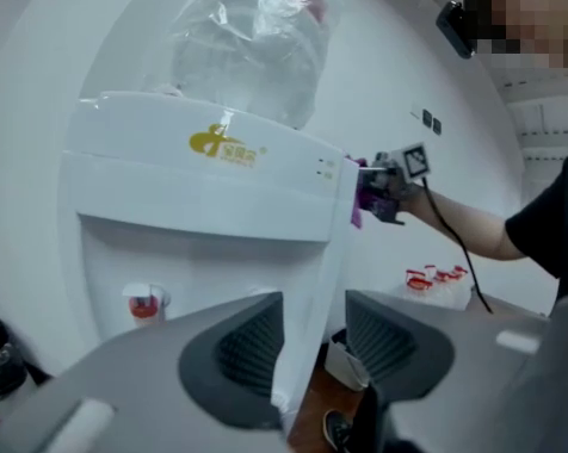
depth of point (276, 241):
20 centimetres
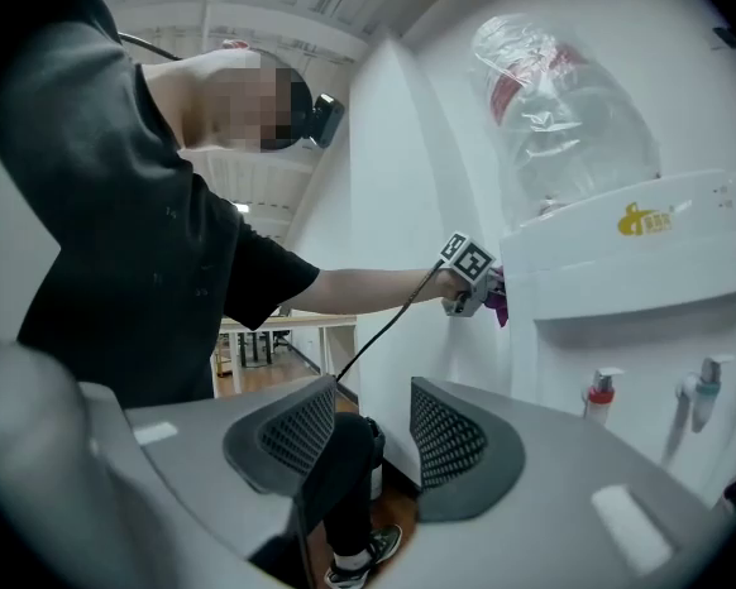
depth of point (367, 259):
81 centimetres
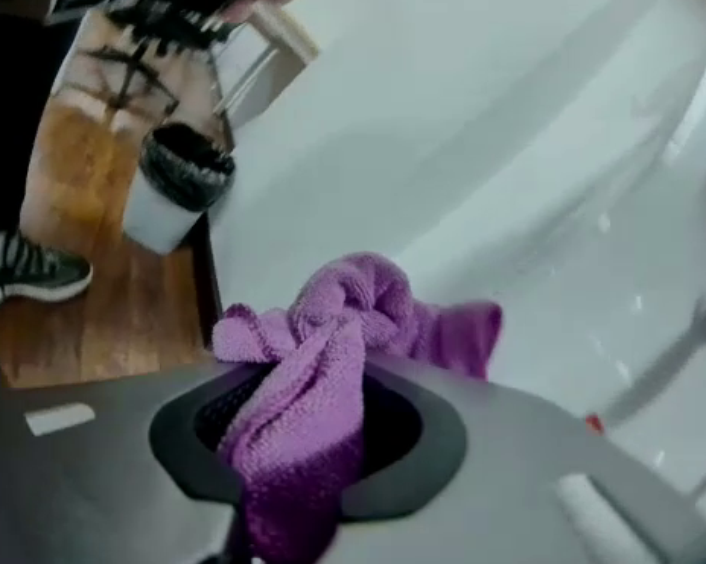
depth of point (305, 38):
57 centimetres
